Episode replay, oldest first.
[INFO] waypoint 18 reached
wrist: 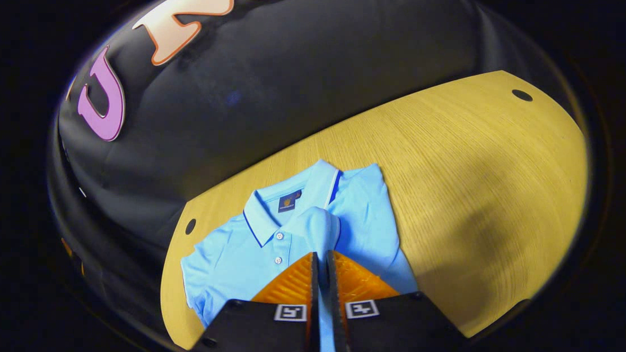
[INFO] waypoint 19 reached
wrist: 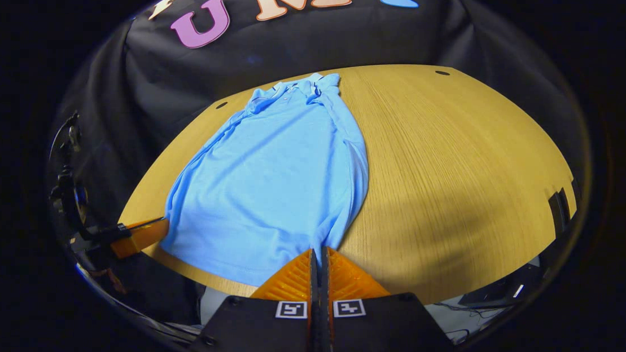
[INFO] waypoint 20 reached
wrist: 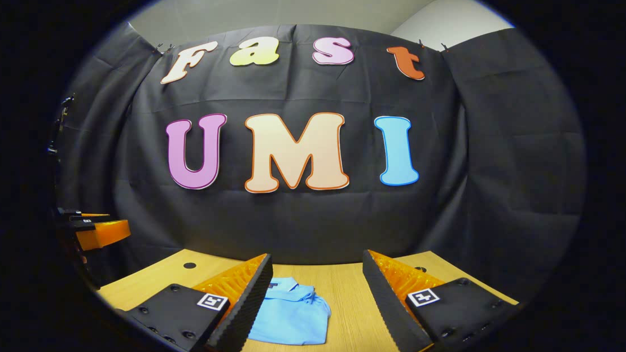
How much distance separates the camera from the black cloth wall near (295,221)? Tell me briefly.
Depth: 60.0 cm.
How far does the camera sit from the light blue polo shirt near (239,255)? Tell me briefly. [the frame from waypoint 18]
Close to 22.5 cm.
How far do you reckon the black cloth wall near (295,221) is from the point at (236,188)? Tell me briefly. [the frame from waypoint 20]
Estimated: 24.8 cm.
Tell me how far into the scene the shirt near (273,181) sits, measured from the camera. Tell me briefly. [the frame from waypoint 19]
I'd say 23.4 cm.
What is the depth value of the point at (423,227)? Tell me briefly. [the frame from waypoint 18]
Roughly 13.9 cm from the viewpoint.
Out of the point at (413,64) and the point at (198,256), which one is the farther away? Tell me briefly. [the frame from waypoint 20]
My answer is the point at (413,64).
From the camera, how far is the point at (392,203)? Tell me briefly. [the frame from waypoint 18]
About 17.4 cm.
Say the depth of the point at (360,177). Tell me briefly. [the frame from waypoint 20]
Somewhere near 61.4 cm.
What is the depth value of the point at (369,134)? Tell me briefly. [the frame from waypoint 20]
It's about 63.6 cm away.
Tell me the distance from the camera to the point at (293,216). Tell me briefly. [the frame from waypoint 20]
About 59.9 cm.
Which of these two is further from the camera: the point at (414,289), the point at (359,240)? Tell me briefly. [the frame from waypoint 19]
The point at (359,240) is deeper.
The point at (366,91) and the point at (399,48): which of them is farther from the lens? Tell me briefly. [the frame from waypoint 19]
I'd go with the point at (399,48).
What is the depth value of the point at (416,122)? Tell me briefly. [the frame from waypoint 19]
Roughly 24.1 cm.
